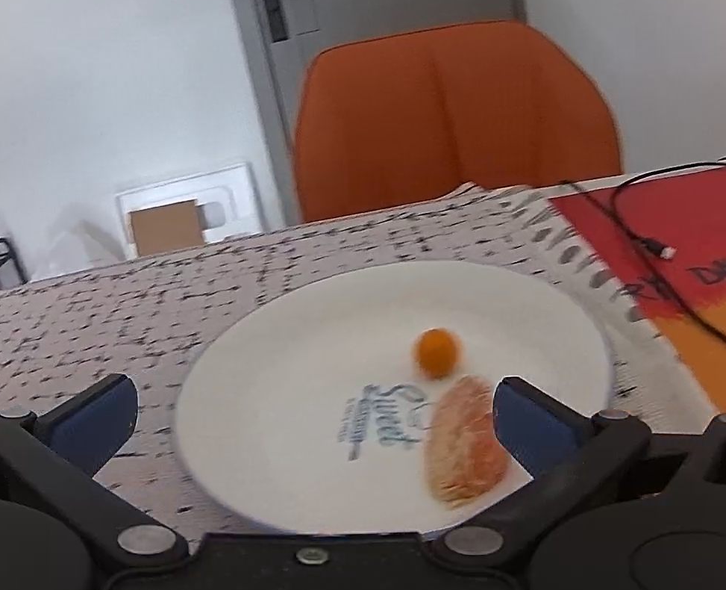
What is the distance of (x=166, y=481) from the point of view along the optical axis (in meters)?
0.260

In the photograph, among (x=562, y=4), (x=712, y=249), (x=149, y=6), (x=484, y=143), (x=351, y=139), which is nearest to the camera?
(x=712, y=249)

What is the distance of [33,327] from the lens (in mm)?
445

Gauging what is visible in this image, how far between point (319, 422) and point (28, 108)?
5.923 feet

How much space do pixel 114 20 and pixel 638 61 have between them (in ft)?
4.882

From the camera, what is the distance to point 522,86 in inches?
30.10

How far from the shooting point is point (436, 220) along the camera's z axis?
0.498 m

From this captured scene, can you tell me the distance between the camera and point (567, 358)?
254mm

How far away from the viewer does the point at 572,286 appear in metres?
0.351

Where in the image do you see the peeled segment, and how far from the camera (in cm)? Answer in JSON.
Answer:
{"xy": [465, 452], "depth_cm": 22.4}

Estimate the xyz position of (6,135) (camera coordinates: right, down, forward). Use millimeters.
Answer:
(-1223, -532, 1578)

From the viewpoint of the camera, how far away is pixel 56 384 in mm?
345

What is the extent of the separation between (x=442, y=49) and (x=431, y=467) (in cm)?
71.1

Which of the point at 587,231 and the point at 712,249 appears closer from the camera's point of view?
the point at 712,249

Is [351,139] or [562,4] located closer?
[351,139]

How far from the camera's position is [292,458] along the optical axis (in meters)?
0.261

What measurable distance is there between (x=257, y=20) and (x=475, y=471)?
1.604 m

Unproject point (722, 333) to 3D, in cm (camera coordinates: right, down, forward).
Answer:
(21.5, 2.7, 28.2)
